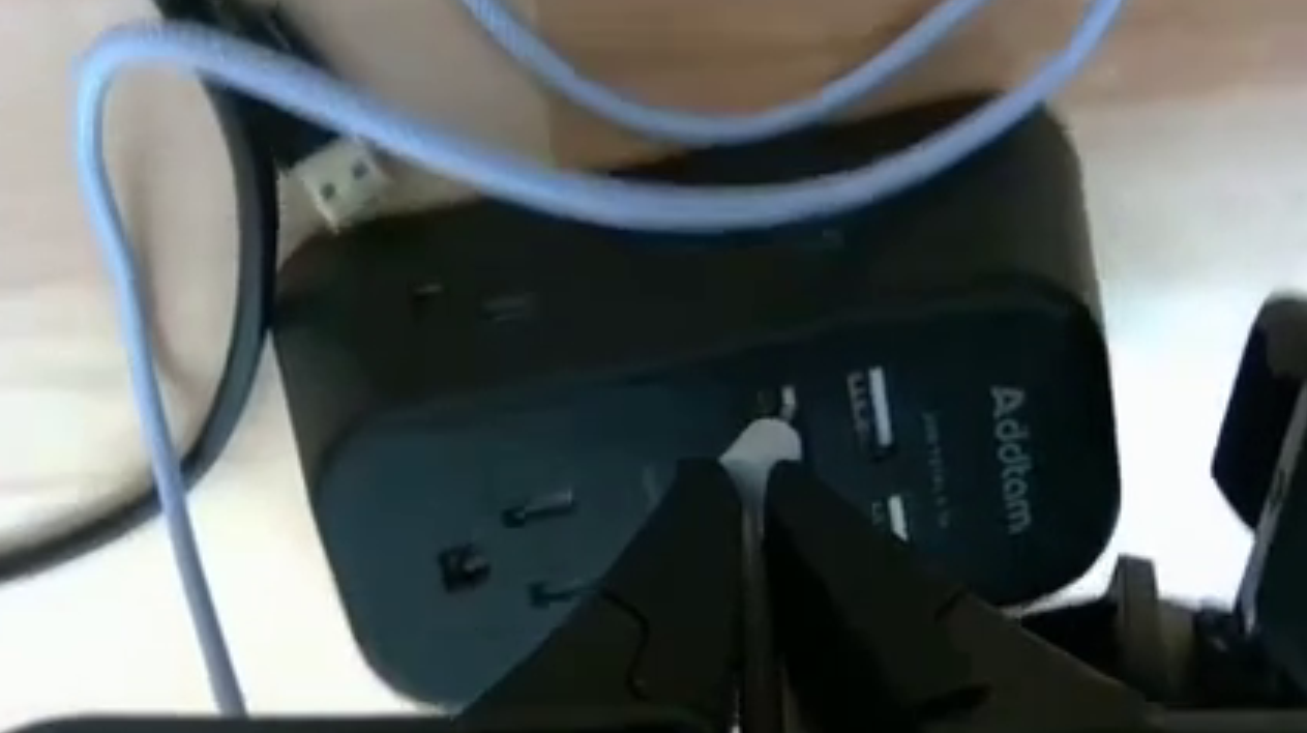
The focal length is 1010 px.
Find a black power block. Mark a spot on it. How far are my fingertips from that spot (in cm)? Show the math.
Where the fingertips would meet: at (768, 509), depth ~ 10.9 cm
Black power block: at (532, 355), depth ~ 13.6 cm
Forward = object depth - fingertip depth = 13.6 - 10.9 = 2.7 cm
Right of the fingertips ~ -2.9 cm
Down from the fingertips ~ -1.6 cm
Total distance = sqrt(forward**2 + right**2 + down**2) = sqrt(2.7**2 + (-2.9)**2 + (-1.6)**2) = 4.3 cm
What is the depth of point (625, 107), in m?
0.161
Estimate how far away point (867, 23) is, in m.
0.159
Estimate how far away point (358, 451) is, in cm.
13.6
